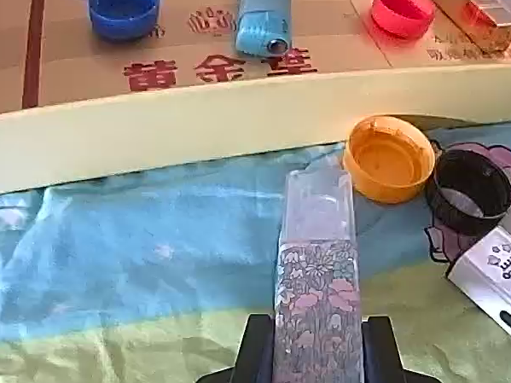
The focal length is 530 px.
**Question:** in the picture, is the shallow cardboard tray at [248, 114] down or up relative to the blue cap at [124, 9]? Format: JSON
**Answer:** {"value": "down"}

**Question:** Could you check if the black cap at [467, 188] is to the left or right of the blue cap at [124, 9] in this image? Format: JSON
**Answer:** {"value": "right"}

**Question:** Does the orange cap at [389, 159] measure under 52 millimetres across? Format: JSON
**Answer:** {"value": true}

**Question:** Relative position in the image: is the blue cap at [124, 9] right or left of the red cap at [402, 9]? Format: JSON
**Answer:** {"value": "left"}

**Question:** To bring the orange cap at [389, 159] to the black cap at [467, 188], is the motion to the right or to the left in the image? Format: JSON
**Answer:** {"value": "right"}

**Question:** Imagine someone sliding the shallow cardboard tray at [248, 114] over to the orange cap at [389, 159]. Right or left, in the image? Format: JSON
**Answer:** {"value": "right"}

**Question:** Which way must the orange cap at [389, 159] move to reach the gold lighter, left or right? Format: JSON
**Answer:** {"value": "right"}

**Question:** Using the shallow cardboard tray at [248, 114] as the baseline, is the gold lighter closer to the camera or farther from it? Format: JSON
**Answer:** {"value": "farther"}

